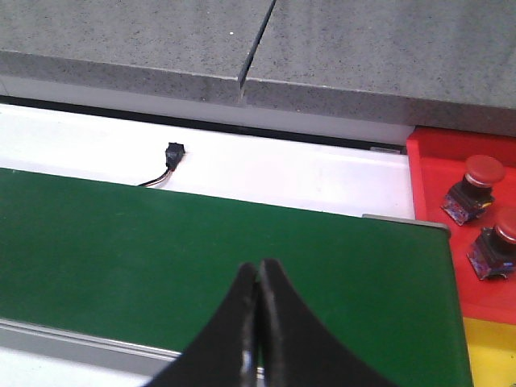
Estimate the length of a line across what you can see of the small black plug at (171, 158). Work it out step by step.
Real size ≈ 3.5 cm
Edges: (167, 166), (179, 144)
Size in the image = sqrt((179 - 167)^2 + (166 - 144)^2) = 25 px
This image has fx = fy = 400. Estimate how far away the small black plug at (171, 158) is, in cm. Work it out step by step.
Distance from the camera = focal length * real size / size in the image = 400 * 3.5 / 25 = 56.0 cm
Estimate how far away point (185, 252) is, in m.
0.344
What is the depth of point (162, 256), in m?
0.342
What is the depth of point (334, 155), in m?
0.531
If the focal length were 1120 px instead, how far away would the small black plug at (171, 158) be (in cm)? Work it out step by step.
Distance from the camera = focal length * real size / size in the image = 1120 * 3.5 / 25 = 156.8 cm
